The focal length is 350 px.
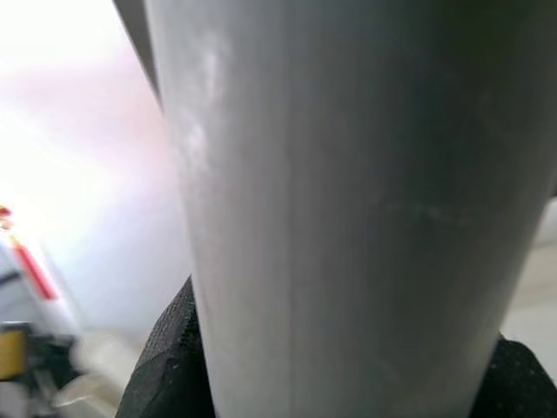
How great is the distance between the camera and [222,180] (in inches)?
2.07

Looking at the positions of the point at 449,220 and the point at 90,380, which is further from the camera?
the point at 90,380

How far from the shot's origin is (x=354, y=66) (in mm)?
43

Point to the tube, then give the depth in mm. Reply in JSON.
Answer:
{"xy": [349, 210], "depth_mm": 48}

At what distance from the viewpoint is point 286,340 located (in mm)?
57

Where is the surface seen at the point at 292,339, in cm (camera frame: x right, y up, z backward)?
(0.2, -2.1, -5.6)

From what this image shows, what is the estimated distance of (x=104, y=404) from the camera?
0.30 meters

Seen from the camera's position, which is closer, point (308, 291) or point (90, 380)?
point (308, 291)

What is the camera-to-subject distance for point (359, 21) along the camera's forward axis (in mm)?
42

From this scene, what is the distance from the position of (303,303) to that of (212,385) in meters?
0.03

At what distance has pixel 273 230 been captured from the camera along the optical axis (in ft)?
0.17

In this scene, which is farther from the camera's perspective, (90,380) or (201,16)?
(90,380)

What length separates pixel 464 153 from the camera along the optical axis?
46 mm

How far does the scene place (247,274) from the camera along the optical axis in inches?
2.18

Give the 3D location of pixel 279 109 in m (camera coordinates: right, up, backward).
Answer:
(0.000, 0.013, -0.046)

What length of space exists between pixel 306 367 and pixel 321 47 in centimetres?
4.8
